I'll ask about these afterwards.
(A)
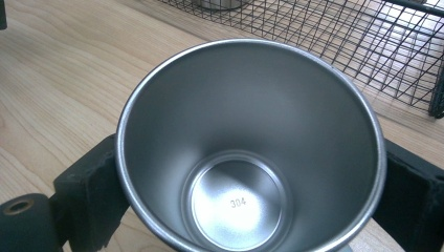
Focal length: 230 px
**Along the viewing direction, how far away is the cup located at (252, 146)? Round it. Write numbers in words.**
twelve centimetres

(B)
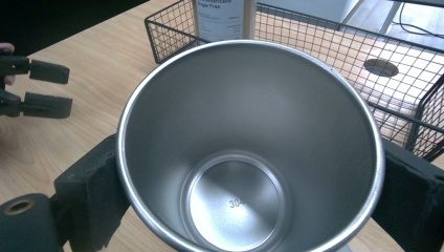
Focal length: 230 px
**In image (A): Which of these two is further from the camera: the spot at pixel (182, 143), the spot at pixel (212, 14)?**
the spot at pixel (212, 14)

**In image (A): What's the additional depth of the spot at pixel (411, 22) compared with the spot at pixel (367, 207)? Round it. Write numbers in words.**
twenty-one centimetres

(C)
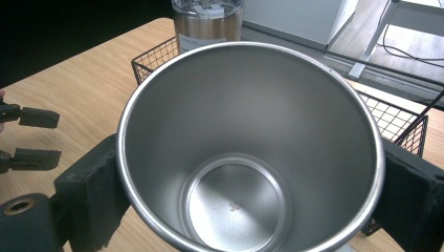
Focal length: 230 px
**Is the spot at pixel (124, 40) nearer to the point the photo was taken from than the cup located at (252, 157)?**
no

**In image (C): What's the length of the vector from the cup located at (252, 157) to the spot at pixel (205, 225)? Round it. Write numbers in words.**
four centimetres

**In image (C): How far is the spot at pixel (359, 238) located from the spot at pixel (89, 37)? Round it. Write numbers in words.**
one hundred twelve centimetres

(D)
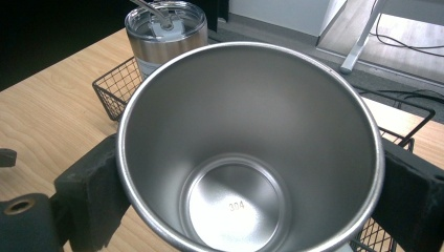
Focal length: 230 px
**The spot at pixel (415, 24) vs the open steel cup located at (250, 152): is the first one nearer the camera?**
no

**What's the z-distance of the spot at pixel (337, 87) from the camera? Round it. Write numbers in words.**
eight centimetres

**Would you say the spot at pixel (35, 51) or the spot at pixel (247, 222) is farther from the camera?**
the spot at pixel (35, 51)

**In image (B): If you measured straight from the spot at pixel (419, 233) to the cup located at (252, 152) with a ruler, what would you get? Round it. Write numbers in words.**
seven centimetres

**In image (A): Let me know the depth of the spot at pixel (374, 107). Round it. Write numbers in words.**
twenty centimetres

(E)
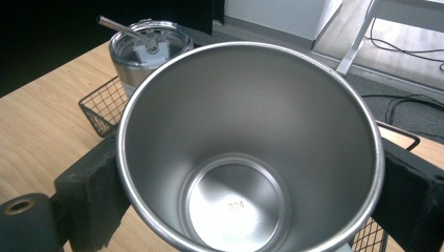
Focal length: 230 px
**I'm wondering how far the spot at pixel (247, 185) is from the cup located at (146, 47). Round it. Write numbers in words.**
nineteen centimetres

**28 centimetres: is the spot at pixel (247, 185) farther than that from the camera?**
no

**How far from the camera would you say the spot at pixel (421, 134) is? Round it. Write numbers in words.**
one hundred twenty centimetres

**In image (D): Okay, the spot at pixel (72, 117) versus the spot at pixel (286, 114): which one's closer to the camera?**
the spot at pixel (286, 114)

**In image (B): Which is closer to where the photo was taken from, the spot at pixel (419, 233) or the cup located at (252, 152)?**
the spot at pixel (419, 233)

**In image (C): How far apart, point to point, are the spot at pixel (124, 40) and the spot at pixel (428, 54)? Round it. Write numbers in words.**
two hundred twenty-four centimetres

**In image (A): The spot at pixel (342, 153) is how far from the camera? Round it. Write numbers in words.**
eight centimetres

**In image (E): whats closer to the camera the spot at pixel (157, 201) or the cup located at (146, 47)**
the spot at pixel (157, 201)

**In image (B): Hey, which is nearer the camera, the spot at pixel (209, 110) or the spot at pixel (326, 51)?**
the spot at pixel (209, 110)

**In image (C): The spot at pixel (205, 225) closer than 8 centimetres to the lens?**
no

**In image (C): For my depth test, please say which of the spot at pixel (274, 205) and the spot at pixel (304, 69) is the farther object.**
the spot at pixel (274, 205)

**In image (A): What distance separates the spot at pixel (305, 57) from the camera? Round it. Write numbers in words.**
eight centimetres

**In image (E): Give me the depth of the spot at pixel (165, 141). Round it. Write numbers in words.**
nine centimetres

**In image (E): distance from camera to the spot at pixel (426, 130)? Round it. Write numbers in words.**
one hundred twenty-two centimetres

